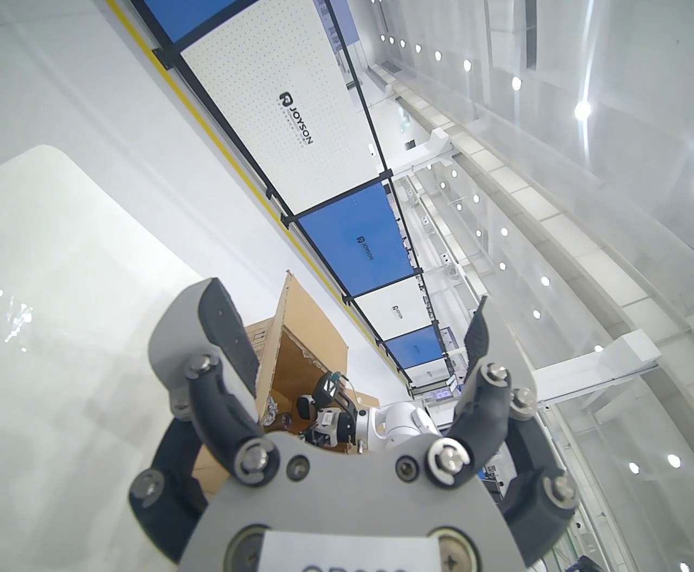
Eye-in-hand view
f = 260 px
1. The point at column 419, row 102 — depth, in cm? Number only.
768.2
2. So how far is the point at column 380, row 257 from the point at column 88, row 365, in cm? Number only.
299.8
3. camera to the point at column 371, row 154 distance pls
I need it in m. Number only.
2.276
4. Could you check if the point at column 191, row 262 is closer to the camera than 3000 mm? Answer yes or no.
Yes.
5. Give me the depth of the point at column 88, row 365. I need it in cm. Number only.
31.7
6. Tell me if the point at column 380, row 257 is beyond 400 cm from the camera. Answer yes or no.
No.
